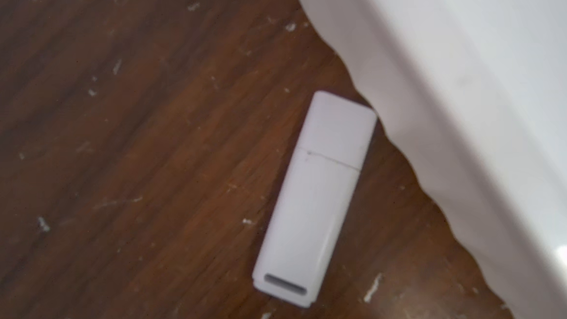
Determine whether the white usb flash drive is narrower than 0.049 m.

Yes.

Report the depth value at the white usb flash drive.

0.096 m.

